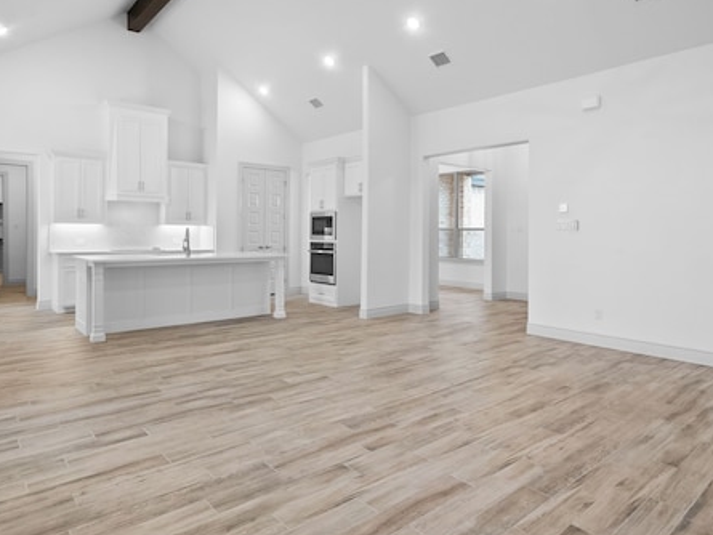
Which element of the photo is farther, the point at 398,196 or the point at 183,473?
the point at 398,196

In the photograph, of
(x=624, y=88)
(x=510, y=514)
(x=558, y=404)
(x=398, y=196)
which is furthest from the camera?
(x=398, y=196)

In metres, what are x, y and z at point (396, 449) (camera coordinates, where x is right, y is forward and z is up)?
(0.22, 2.66, -0.96)

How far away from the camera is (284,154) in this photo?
30.3 ft

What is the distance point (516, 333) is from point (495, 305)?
2431mm

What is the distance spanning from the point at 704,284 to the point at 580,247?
1.22 meters

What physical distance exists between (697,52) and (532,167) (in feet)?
6.08

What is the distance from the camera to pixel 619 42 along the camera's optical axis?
15.2ft

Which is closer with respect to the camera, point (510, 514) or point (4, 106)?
point (510, 514)

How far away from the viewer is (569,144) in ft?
17.5

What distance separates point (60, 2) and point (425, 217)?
5.30m

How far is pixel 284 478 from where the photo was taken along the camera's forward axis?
7.77 feet

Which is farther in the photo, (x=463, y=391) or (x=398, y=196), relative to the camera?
(x=398, y=196)

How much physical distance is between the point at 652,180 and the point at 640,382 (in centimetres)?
202

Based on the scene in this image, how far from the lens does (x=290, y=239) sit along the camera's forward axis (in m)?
9.51

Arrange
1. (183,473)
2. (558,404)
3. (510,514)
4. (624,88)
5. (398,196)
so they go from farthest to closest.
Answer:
(398,196) → (624,88) → (558,404) → (183,473) → (510,514)

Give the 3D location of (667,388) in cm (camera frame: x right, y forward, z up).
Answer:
(235, 371, -91)

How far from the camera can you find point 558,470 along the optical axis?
2410 mm

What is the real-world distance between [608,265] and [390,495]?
393 centimetres

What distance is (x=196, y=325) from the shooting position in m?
6.19

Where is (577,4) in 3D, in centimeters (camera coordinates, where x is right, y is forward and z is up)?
(205, 449, 244)

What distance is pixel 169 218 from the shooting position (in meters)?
8.23

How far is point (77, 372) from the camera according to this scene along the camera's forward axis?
4171 mm
